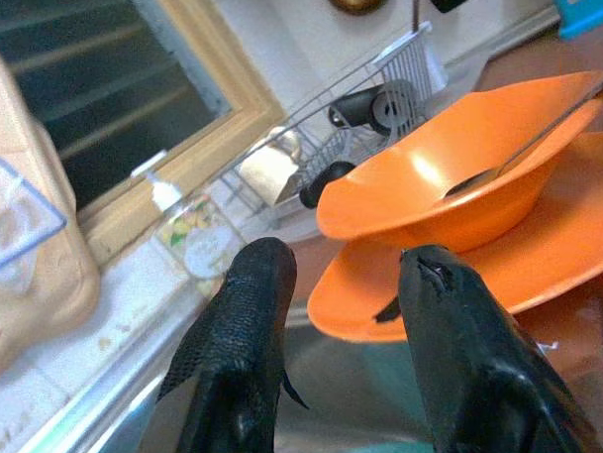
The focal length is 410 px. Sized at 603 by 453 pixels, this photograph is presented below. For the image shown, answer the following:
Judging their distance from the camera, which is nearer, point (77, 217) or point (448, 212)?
point (448, 212)

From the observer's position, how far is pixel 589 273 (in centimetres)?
16.6

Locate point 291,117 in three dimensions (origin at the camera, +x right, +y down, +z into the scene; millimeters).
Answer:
(-19, -209, 776)

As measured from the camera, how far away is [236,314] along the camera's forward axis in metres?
0.068

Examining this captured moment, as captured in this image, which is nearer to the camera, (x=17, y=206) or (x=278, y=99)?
(x=17, y=206)

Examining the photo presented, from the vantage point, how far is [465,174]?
32.6 cm

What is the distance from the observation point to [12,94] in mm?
472

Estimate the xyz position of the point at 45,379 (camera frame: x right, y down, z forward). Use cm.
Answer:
(-26.1, 15.5, 41.0)

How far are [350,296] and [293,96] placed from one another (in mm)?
622

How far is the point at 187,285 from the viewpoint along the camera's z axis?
52.1 cm

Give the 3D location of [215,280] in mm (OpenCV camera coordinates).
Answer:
(-93, 59, 436)

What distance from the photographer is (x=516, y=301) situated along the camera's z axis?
0.574 ft

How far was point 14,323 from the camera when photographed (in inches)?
15.36

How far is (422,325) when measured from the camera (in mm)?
85

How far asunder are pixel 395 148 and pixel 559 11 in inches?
14.33

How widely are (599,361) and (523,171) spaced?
0.083 metres

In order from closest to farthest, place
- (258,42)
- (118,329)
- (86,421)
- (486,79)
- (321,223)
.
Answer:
(321,223) → (86,421) → (118,329) → (486,79) → (258,42)

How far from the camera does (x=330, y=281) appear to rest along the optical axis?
291 millimetres

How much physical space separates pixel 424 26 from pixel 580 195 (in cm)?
43.6

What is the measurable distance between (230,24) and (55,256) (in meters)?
0.506

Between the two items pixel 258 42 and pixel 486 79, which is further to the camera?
pixel 258 42

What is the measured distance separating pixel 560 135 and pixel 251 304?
0.173 metres

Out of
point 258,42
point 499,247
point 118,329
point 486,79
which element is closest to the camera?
point 499,247
